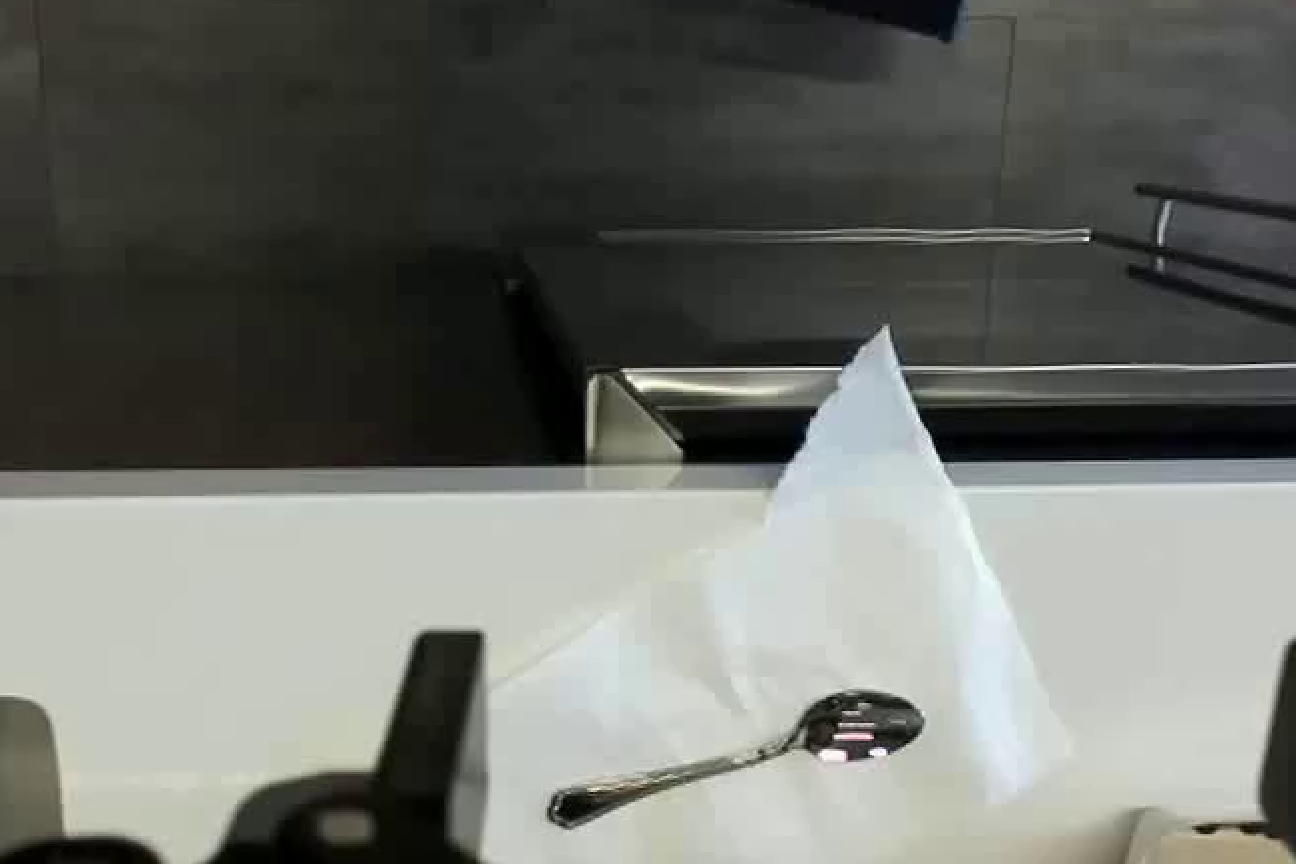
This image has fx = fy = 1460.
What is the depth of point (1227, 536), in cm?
64.5
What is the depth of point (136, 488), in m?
0.605
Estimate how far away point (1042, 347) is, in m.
0.705
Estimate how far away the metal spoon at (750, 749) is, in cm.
65.2
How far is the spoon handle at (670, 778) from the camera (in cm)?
65.3
